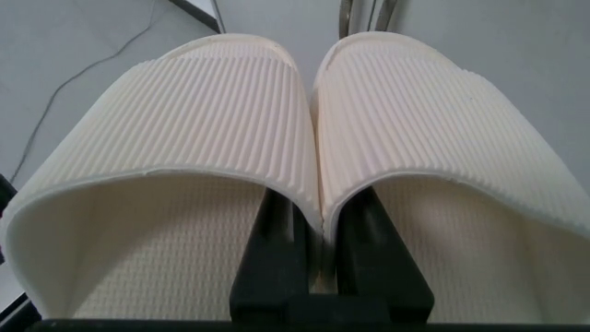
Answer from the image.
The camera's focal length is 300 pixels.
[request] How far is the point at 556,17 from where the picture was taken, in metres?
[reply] About 0.209 m
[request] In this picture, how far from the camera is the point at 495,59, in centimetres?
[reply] About 25.6 cm
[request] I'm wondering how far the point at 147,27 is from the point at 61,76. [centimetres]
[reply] About 40.1 cm
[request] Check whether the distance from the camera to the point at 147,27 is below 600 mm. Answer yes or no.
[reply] No
